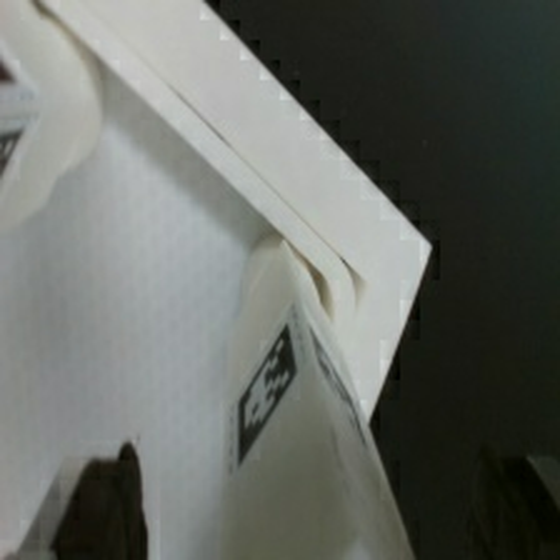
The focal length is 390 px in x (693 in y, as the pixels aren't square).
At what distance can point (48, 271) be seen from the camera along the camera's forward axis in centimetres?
17.5

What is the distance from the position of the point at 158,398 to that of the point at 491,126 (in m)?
0.17

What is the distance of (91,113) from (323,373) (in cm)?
11.3

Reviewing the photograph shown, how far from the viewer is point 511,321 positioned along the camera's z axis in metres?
0.20

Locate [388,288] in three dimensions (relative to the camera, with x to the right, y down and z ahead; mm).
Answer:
(44, 3, 164)

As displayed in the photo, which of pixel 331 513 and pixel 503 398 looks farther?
pixel 503 398

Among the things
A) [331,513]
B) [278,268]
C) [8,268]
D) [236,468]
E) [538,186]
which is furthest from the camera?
[538,186]

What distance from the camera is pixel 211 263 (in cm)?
18.2

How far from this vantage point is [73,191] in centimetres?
17.2

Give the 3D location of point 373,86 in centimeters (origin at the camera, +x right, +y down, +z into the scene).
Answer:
(4.1, -4.8, 18.0)

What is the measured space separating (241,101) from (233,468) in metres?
0.08

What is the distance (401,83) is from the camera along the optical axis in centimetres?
18.1

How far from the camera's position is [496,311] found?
0.20 m

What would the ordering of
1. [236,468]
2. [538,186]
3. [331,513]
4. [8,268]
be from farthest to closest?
[538,186]
[8,268]
[236,468]
[331,513]

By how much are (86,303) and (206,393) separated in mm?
59

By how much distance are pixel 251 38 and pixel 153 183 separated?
0.183ft

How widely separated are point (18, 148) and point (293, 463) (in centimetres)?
8.8

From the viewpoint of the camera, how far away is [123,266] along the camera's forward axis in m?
0.18

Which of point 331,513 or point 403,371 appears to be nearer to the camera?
point 331,513

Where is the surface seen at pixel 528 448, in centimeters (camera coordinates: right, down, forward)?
(13.4, 5.4, 21.7)

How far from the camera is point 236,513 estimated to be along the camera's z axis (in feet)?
0.30

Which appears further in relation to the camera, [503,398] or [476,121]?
[503,398]

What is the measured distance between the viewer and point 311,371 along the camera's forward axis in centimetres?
9.1
